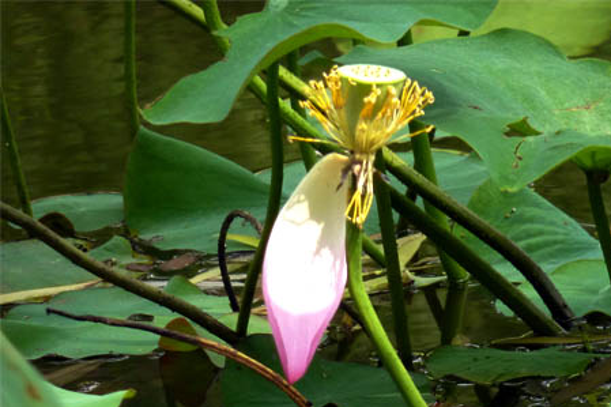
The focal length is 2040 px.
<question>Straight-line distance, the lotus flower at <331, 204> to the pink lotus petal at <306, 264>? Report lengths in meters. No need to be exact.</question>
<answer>0.03m.</answer>
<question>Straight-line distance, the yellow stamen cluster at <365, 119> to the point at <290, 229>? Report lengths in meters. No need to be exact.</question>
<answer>0.06m.</answer>
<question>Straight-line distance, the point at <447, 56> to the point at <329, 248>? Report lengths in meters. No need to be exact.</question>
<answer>0.26m.</answer>
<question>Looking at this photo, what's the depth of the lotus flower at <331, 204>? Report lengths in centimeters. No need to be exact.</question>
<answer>82cm.</answer>
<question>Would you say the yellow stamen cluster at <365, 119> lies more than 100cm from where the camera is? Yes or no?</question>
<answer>No.</answer>
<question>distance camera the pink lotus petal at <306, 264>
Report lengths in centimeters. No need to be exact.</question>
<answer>81cm.</answer>
